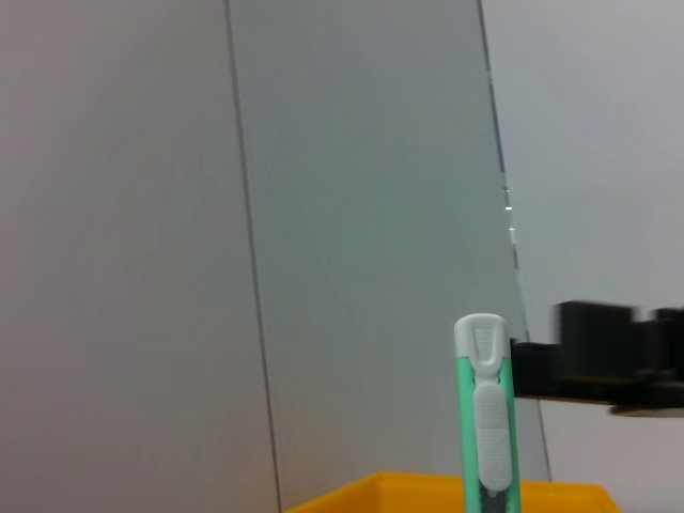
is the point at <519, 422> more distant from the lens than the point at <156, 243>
Yes
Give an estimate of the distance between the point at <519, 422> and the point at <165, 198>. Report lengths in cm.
48.7
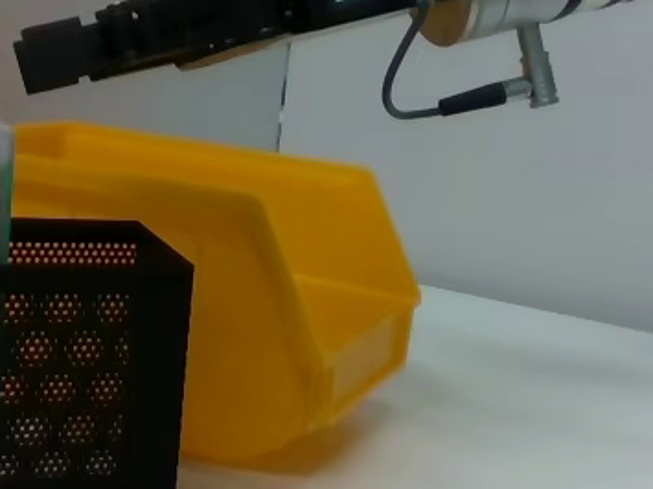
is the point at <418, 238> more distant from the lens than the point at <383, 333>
Yes
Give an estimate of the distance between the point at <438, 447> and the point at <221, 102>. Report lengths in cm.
37.6
